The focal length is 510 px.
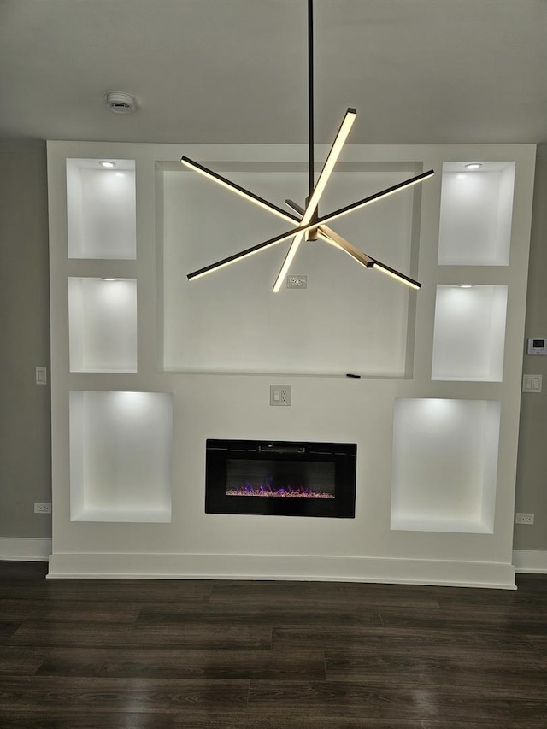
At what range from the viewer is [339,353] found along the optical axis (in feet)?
11.7

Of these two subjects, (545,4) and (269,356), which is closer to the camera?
(545,4)

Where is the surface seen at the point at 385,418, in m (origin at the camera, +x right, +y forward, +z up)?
(0.73, 3.34, -0.35)

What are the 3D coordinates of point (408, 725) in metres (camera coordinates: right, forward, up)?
(0.57, 2.15, -1.52)

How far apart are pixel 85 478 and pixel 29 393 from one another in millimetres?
715

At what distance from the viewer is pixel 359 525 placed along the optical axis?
11.1 ft

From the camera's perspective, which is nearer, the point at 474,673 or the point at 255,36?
the point at 255,36

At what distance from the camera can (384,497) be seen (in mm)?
3355

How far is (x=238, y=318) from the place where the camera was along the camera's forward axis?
11.7 ft

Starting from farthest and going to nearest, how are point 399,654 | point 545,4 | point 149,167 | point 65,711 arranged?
point 149,167, point 399,654, point 65,711, point 545,4

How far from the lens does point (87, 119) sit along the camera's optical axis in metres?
2.81

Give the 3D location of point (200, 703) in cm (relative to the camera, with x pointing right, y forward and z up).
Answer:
(-32, 225, -149)

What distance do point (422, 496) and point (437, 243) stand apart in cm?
176

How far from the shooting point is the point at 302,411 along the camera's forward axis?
11.0 feet

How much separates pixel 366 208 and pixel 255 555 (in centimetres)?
245

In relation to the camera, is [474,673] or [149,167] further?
[149,167]

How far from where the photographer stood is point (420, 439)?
3.61m

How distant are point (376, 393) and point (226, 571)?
154cm

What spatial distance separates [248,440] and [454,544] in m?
1.52

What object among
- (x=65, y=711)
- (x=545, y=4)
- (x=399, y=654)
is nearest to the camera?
(x=545, y=4)

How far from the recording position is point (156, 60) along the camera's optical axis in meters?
2.14

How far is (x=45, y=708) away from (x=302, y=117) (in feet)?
10.1

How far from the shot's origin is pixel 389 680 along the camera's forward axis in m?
2.42
